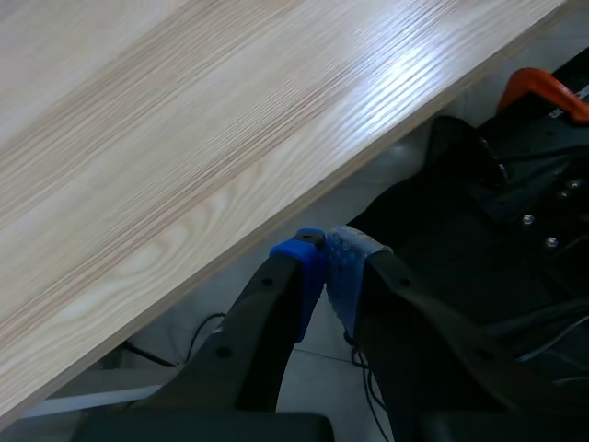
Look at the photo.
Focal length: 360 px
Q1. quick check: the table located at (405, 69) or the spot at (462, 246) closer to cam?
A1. the table located at (405, 69)

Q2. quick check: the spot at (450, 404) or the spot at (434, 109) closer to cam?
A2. the spot at (450, 404)

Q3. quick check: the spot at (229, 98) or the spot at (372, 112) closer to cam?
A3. the spot at (372, 112)

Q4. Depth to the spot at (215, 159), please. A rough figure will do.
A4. ~232mm

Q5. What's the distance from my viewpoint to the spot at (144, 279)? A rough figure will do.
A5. ~218mm

